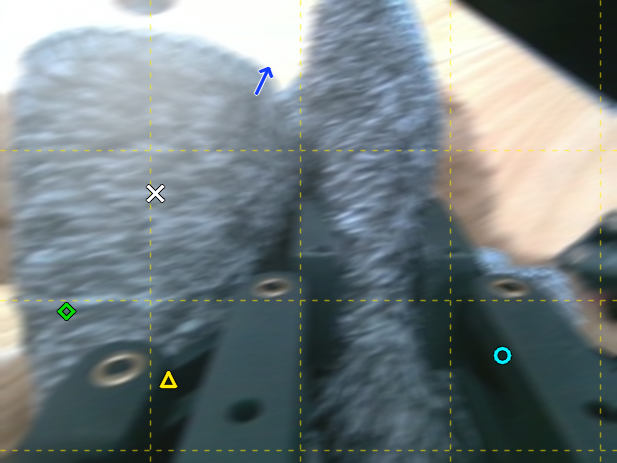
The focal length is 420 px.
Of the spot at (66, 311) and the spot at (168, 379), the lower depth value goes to the spot at (168, 379).
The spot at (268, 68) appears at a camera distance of 12.8 inches.
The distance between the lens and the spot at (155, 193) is 3.5 inches.
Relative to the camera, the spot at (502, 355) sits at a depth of 2.4 inches.
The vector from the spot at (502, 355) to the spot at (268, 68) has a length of 12.0 inches.
